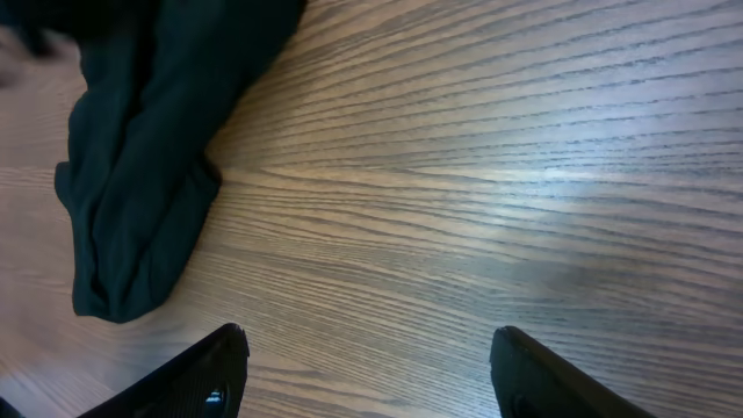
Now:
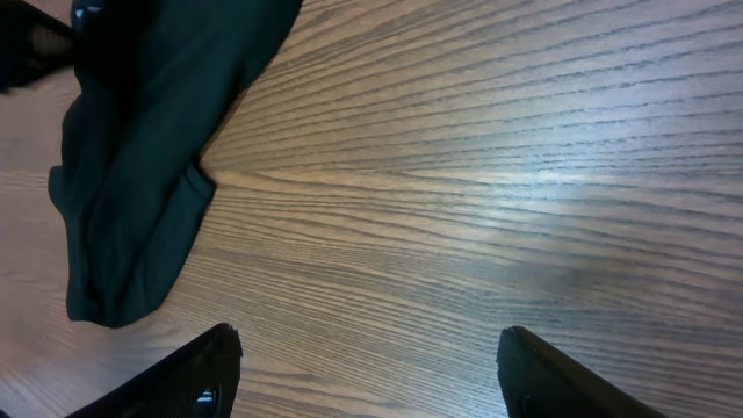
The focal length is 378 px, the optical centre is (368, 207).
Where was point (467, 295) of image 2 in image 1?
[472, 293]
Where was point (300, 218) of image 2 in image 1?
[305, 215]
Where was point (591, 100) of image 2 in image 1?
[600, 97]
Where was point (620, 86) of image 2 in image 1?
[630, 83]
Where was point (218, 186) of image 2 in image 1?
[223, 183]
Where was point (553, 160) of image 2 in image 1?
[560, 158]
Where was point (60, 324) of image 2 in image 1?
[66, 319]
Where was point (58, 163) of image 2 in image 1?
[65, 158]
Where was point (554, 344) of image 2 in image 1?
[560, 342]
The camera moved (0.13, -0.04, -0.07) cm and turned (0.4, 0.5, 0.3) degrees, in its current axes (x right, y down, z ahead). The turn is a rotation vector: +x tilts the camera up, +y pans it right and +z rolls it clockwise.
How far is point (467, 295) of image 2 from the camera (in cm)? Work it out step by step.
Same point in image 1: (472, 293)
Lens distortion: small
Without the rotation = (472, 293) rotated by (-0.4, -0.5, -0.3) degrees = (469, 295)
Disparity in x = 469 - 467 = 2 px, too small to triangulate
Depth by eye ≈ 23.8 cm
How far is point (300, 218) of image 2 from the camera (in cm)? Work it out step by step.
Same point in image 1: (305, 215)
Lens distortion: small
Without the rotation = (305, 215) rotated by (-0.4, -0.5, -0.3) degrees = (302, 218)
Disparity in x = 302 - 300 = 2 px, too small to triangulate
Depth by eye ≈ 30.2 cm
